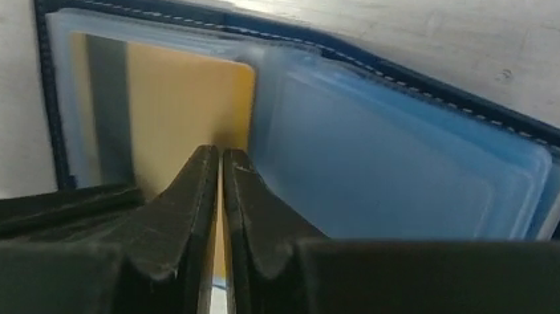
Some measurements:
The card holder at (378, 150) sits 12 cm from the camera.
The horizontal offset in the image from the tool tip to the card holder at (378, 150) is 4 cm right.
